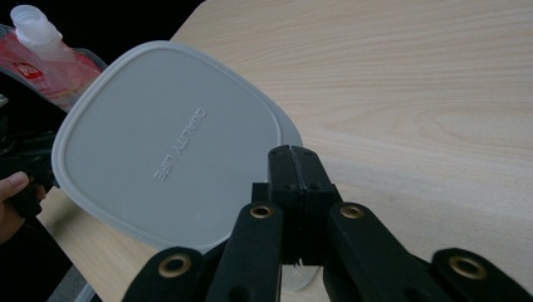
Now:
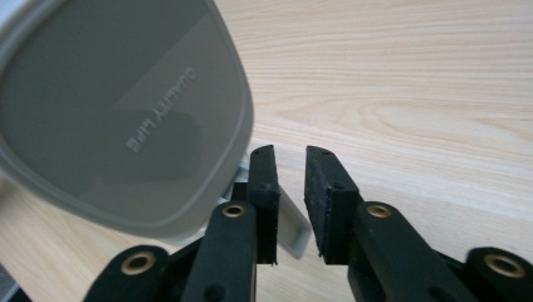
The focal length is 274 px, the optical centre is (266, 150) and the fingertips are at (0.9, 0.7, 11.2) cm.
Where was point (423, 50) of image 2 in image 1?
[486, 46]
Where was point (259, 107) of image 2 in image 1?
[305, 120]
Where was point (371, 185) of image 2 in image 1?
[436, 202]
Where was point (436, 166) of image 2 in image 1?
[515, 180]
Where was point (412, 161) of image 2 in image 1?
[484, 174]
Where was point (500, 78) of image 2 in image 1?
out of view
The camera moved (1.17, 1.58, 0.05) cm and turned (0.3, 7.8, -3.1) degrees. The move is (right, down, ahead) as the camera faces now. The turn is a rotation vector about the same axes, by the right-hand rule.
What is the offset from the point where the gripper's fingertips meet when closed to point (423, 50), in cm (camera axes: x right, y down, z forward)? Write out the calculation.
In image 1: (486, 46)
Lens distortion: small
Without the rotation = (486, 46) rotated by (-0.3, -7.8, 3.1) degrees = (435, 67)
Disparity in y = 67 - 50 = 17 px
Pixels from centre = 67 - 150 = -83 px
Depth = (focal length × move down - pixels from centre × move ahead) / disparity = (274 × 1.58 - (-83) × 0.05) / 17 = (432.92 - (-4.15)) / 17 = 437.07 / 17 = 25.7 cm
Right of the camera ≈ 14.9 cm
Down from the camera ≈ -9.4 cm
Offset = (right, down, depth) - fingertips = (14.9, -9.4, 25.7) - (0.9, 0.7, 11.2) = (14.0, -10.1, 14.5) cm
If I closed now, would that point be between the fingertips? no
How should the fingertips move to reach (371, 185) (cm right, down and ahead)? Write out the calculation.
In image 1: (436, 202)
Lens distortion: small
Without the rotation = (436, 202) rotated by (-0.3, -7.8, 3.1) degrees = (385, 207)
Disparity in y = 207 - 185 = 22 px
Pixels from centre = 207 - 150 = 57 px
Depth = (focal length × move down - pixels from centre × move ahead) / disparity = (274 × 1.58 - 57 × 0.05) / 22 = (432.92 - 2.85) / 22 = 430.07 / 22 = 19.5 cm
Right of the camera = (x - centre x) × depth / focal length = (371 - 266) × 19.5 / 274 = 7.5 cm
Down from the camera = (y - centre y) × depth / focal length = (185 - 150) × 19.5 / 274 = 2.5 cm
Offset = (right, down, depth) - fingertips = (7.5, 2.5, 19.5) - (0.9, 0.7, 11.2) = (6.6, 1.8, 8.3) cm
If I closed now, would that point be between the fingertips? no
